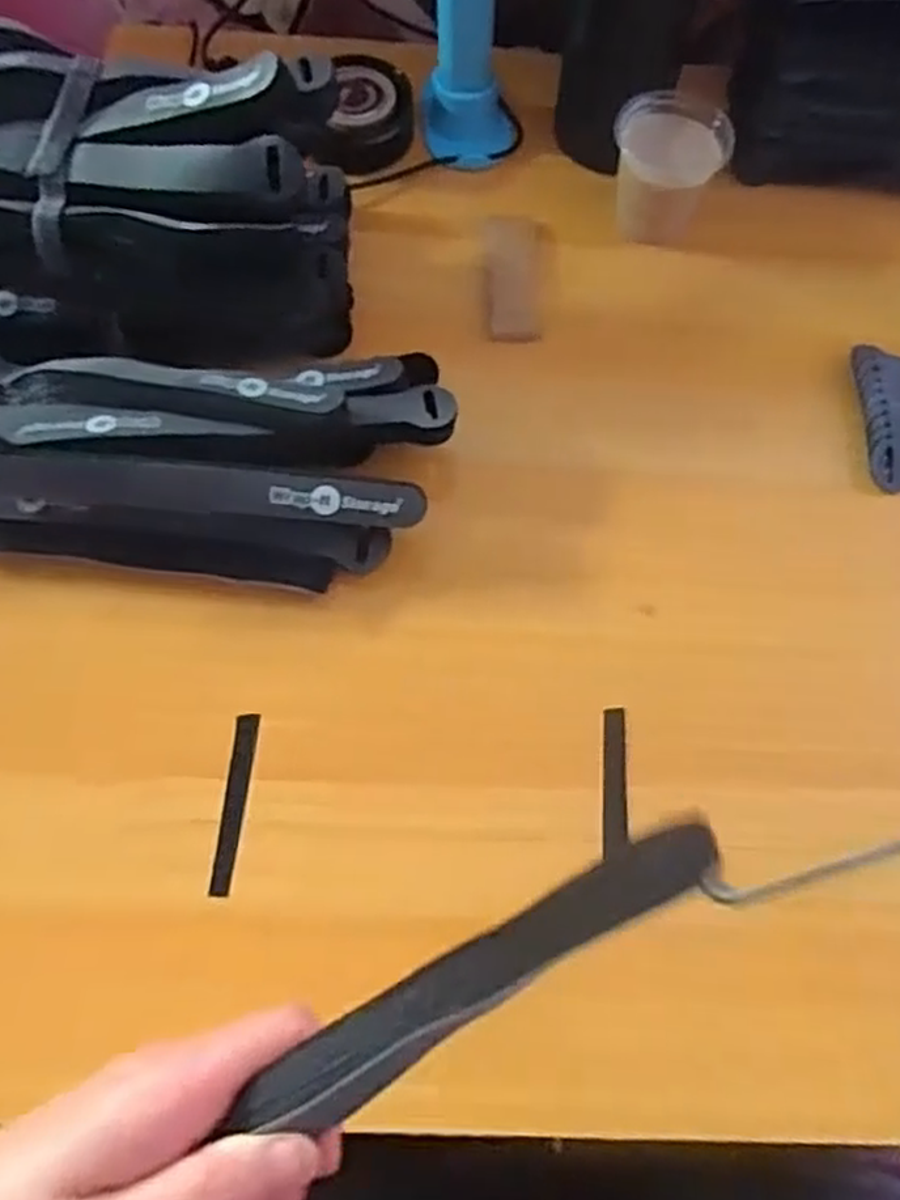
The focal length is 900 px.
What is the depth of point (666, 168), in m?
0.51
